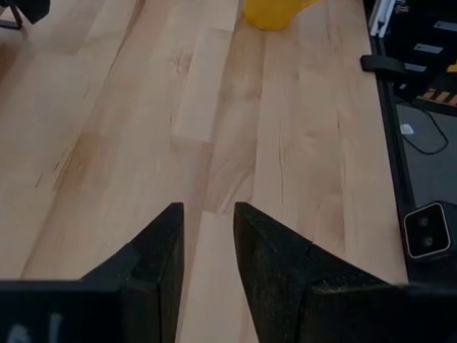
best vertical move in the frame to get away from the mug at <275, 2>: down
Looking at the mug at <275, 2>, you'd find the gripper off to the left in this shot.
